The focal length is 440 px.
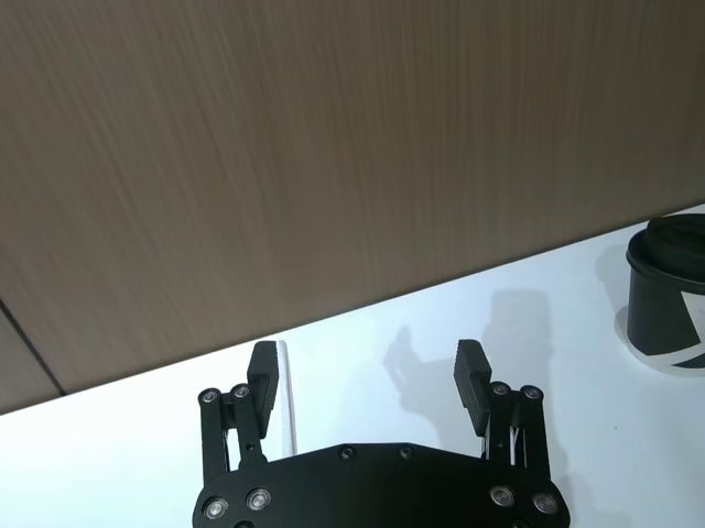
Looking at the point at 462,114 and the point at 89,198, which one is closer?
the point at 89,198

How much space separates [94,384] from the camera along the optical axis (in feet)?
1.41

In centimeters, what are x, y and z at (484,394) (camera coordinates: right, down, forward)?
(4.8, 4.6, 15.6)

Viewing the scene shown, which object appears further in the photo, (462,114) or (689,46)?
(689,46)

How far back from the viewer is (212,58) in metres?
0.33

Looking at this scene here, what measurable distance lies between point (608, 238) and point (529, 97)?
214mm

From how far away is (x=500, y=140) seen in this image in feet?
1.43

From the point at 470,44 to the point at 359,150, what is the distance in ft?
0.44

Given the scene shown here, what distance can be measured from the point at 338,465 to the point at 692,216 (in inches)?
13.47

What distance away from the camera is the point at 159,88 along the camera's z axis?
0.33 metres

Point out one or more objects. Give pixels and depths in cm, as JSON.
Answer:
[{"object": "straw", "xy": [288, 402], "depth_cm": 37.6}]

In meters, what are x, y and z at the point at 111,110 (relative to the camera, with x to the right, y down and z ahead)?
(-0.182, -0.118, 0.326)

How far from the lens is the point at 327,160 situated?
1.291 ft

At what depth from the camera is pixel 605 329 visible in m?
0.39

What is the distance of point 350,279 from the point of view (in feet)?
1.51

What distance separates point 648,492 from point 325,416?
0.743ft

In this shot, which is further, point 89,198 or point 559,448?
point 89,198

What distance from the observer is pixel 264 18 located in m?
0.33
